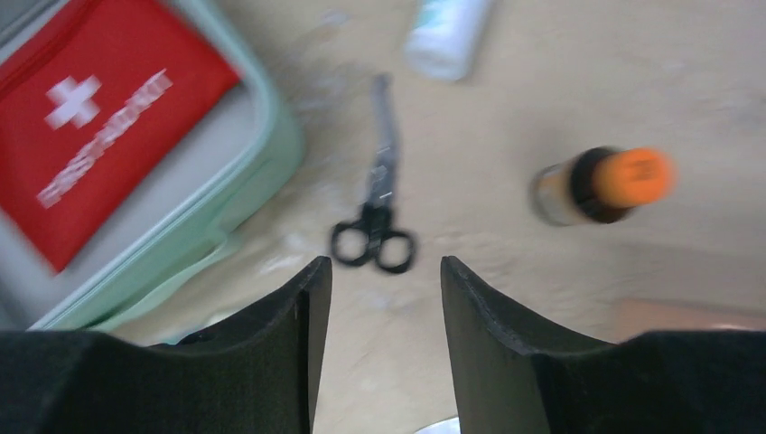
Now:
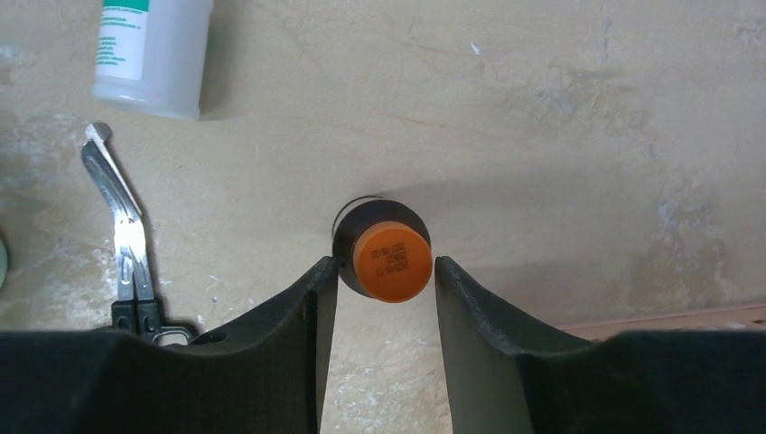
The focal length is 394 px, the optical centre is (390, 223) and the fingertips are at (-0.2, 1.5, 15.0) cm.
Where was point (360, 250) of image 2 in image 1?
[615, 163]
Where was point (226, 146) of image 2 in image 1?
[468, 105]
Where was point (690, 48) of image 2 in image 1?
out of view
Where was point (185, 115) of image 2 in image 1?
[458, 72]
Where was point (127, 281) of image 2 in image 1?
[370, 192]
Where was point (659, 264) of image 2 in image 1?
out of view
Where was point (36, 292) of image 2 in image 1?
[307, 185]
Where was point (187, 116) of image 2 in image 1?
[457, 73]
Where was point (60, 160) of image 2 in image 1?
[350, 95]
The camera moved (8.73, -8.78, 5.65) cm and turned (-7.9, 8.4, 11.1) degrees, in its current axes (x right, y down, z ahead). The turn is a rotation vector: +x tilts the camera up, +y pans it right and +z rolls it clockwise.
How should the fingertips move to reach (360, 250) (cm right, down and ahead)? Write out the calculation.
In image 1: (615, 163)
Lens distortion: small
With the camera's turn undone = (615, 163) rotated by (7.9, -8.4, -11.1) degrees = (531, 76)
Shift in y = 76 - 250 = -174 px
Pixels from centre = 76 - 223 = -147 px
Depth = (focal length * move down - pixels from centre * move ahead) / shift = (394 * (-8.78) - (-147) * 5.65) / (-174) = (-3459.32 - (-830.55)) / (-174) = -2628.77 / (-174) = 15.1 cm
Right of the camera = (x - centre x) * depth / focal length = (360 - 390) * 15.1 / 394 = -1.1 cm
Down from the camera = (y - centre y) * depth / focal length = (250 - 223) * 15.1 / 394 = 1.0 cm
Offset = (right, down, depth) - fingertips = (-1.1, 1.0, 15.1) - (-0.2, 1.5, 15.0) = (-0.9, -0.5, 0.1) cm
If I closed now, would that point be between the fingertips? yes
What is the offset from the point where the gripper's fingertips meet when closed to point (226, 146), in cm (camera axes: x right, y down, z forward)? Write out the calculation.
In image 1: (468, 105)
Lens distortion: small
With the camera's turn undone = (468, 105) rotated by (7.9, -8.4, -11.1) degrees = (382, 37)
Shift in x = 382 - 226 = 156 px
Pixels from centre = 382 - 390 = -8 px
Depth = (focal length * move right - pixels from centre * move ahead) / shift = (394 * 8.73 - (-8) * 5.65) / 156 = (3439.62 - (-45.2)) / 156 = 3484.82 / 156 = 22.3 cm
Right of the camera = (x - centre x) * depth / focal length = (226 - 390) * 22.3 / 394 = -9.3 cm
Down from the camera = (y - centre y) * depth / focal length = (146 - 223) * 22.3 / 394 = -4.4 cm
Offset = (right, down, depth) - fingertips = (-9.3, -4.4, 22.3) - (-0.2, 1.5, 15.0) = (-9.1, -5.9, 7.3) cm
If I closed now, would that point be between the fingertips? no
